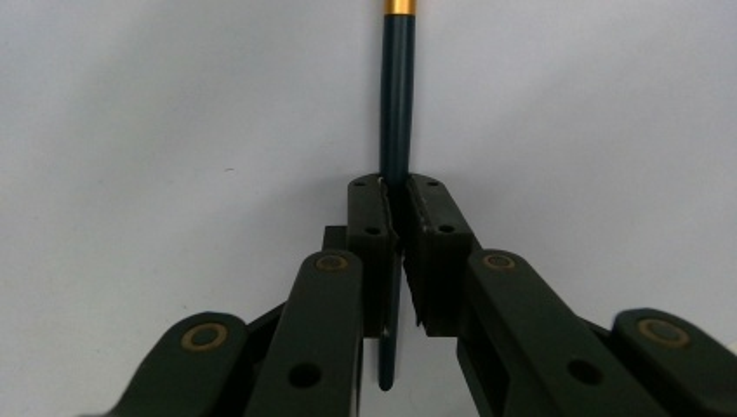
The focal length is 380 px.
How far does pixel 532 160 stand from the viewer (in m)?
0.105

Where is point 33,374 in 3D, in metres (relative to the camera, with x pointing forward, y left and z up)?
(0.118, 0.105, -0.052)

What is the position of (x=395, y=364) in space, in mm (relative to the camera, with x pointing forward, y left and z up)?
(125, -9, -52)

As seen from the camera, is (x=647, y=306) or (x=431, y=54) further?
(x=647, y=306)

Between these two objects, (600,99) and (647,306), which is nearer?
(600,99)

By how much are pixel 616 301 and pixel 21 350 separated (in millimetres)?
187

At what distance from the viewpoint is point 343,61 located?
94 mm

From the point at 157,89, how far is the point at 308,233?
2.09 inches

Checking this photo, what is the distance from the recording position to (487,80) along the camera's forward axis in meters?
0.097

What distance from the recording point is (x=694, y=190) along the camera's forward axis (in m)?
0.111

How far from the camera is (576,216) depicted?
0.111m

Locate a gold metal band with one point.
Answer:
(400,6)

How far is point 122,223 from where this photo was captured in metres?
0.104

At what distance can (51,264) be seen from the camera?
0.106 metres

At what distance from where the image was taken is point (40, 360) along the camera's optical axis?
11.6 cm

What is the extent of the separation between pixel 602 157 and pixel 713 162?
3.4 centimetres

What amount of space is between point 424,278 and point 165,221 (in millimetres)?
74
